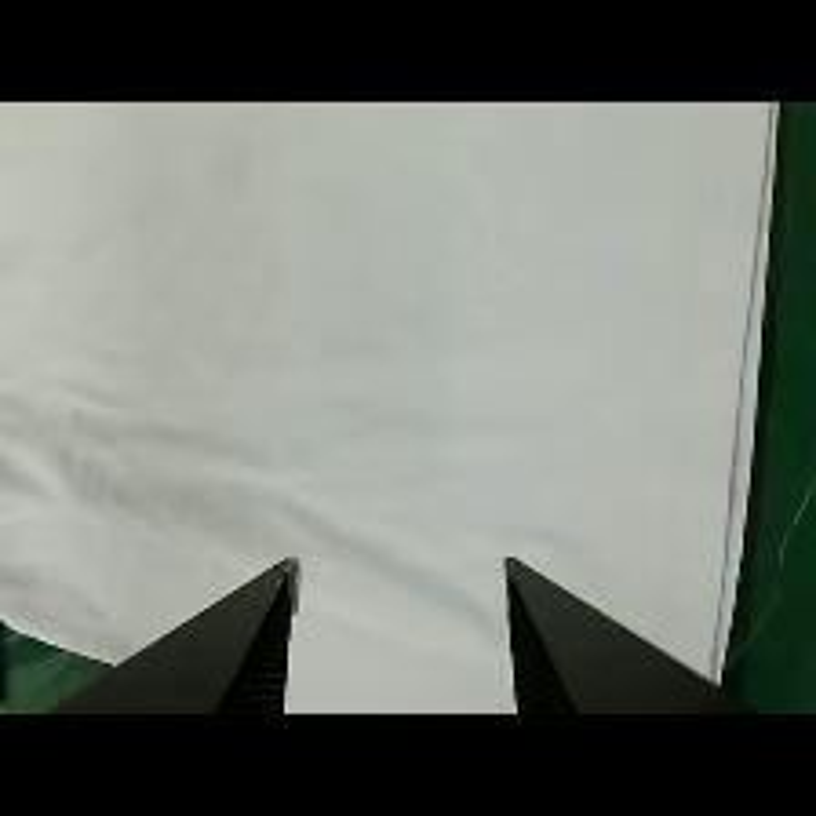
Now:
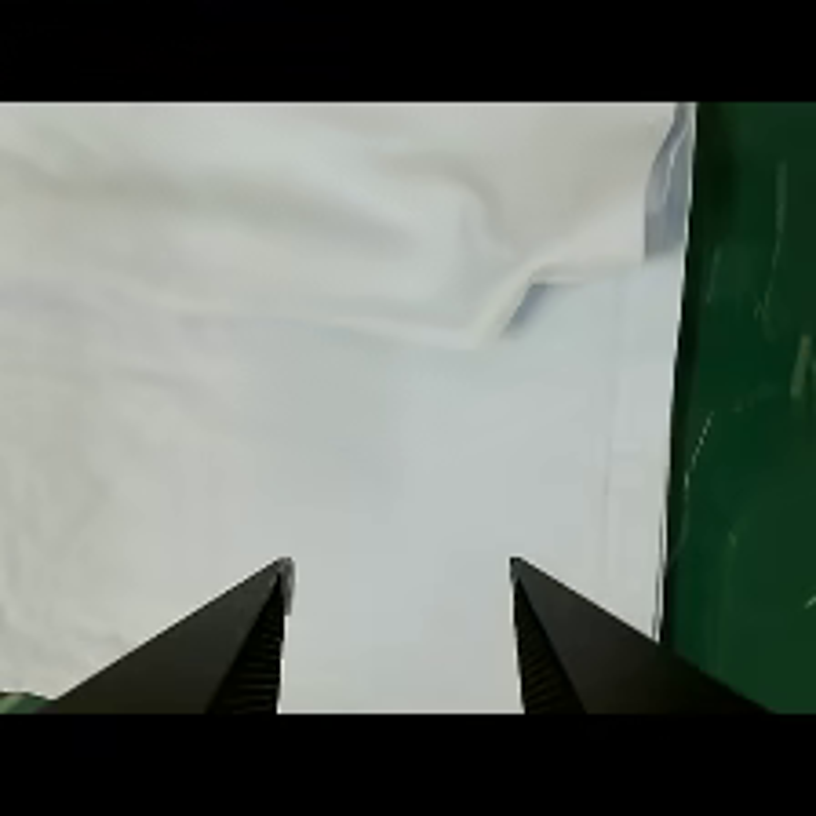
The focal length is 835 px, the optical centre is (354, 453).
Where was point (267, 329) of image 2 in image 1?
[396, 415]
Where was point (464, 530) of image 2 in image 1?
hidden
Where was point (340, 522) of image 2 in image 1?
[442, 602]
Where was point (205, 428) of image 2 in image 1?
[325, 496]
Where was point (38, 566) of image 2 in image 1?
[150, 599]
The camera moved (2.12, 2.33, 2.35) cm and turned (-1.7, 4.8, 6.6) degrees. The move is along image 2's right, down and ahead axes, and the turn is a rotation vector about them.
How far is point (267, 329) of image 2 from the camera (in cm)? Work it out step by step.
Match in image 1: (396, 415)
Lens distortion: small
Without the rotation = (396, 415) rotated by (1.7, -4.8, -6.6) degrees = (320, 390)
Shift in y = 390 - 329 = 61 px
Pixels from centre = 390 - 453 = -63 px
Depth = (focal length · move down - pixels from centre · move ahead) / shift = (835 · 2.33 - (-63) · 2.35) / 61 = (1945.55 - (-148.05)) / 61 = 2093.6 / 61 = 34.3 cm
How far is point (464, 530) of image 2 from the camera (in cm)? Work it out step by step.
Match in image 1: hidden, so can't triangulate
Depth by eye ≈ 33.9 cm
